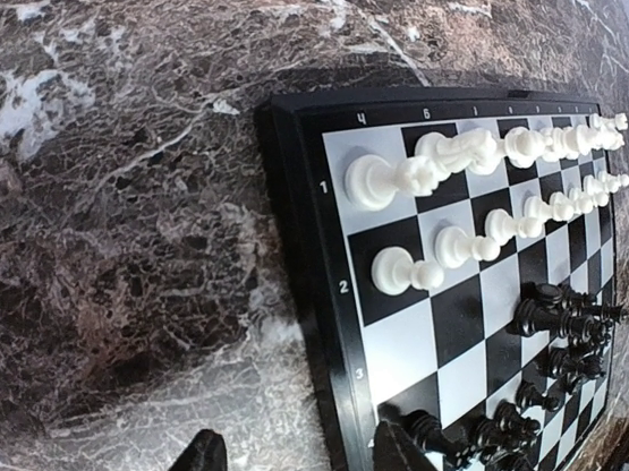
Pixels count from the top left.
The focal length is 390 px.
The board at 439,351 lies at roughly 14.2 cm from the camera.
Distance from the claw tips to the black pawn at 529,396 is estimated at 14.9 cm.
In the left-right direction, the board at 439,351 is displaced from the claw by 5.6 cm to the right.
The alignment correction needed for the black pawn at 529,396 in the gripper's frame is 12.4 cm to the right and 5.8 cm down.
